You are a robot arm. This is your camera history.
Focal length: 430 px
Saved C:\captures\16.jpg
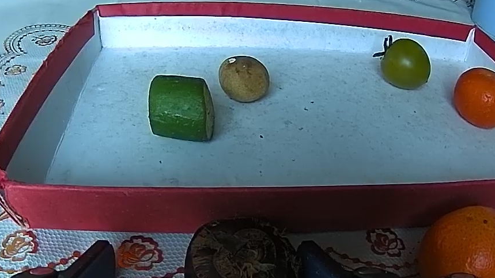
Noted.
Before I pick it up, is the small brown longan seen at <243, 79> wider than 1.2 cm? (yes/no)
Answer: Yes.
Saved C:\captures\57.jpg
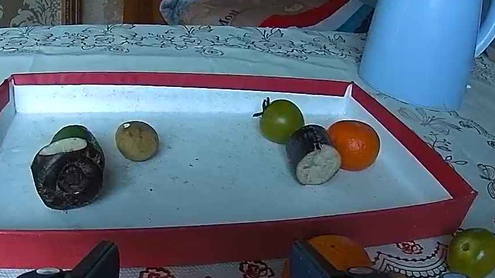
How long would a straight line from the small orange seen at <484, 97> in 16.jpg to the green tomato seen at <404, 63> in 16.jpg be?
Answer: That's roughly 5.9 cm.
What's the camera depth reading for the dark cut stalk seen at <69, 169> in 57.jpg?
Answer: Roughly 22.8 cm from the viewpoint.
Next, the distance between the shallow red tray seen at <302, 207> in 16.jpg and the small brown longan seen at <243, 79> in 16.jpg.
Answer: 10.3 cm
